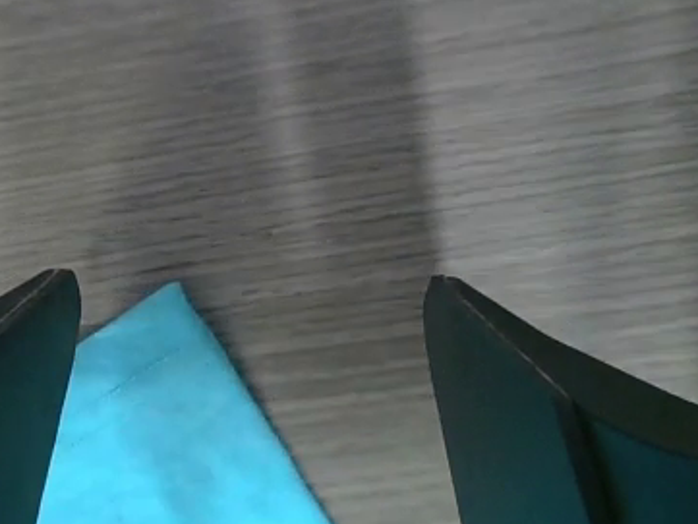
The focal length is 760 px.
| the spot at pixel <207, 436> camera distance | 16.7 cm |
| the spot at pixel <240, 138> distance to camera | 15.2 cm |
| depth reading for the spot at pixel <538, 178> | 15.8 cm |
